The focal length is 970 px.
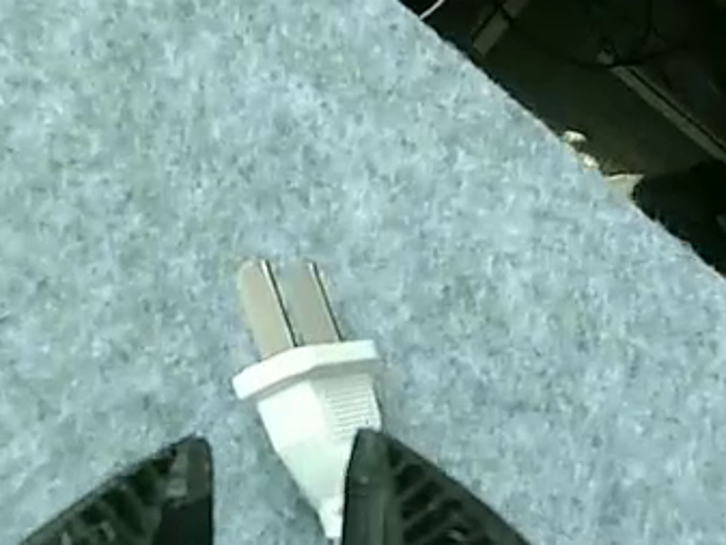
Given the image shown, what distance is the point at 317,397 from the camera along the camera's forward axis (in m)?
0.15

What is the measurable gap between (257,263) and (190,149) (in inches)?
1.08

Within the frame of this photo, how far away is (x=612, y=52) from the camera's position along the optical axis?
129.8 cm

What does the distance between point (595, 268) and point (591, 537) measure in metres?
0.06

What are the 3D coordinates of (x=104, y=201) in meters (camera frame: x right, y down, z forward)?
(-0.045, -0.012, 0.167)

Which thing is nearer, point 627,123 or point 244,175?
point 244,175

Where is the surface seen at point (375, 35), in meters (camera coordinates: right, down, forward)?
(0.003, -0.050, 0.204)

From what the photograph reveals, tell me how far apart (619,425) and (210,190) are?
0.297ft

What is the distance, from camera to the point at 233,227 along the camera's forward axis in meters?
0.17

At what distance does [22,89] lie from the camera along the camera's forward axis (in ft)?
0.55

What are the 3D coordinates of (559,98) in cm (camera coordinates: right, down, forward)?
(24.4, -21.9, 123.8)

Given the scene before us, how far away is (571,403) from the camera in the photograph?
0.19m

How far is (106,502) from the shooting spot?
110 millimetres

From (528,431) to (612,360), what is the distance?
2.6cm

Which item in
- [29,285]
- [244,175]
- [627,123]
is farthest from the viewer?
[627,123]

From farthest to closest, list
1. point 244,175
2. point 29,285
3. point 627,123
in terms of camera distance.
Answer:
1. point 627,123
2. point 244,175
3. point 29,285

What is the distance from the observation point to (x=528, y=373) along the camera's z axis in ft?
0.62

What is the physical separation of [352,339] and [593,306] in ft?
0.18

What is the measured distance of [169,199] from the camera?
0.17m

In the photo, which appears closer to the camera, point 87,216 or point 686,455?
point 87,216

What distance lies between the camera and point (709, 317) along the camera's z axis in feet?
0.69

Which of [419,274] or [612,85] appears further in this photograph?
[612,85]
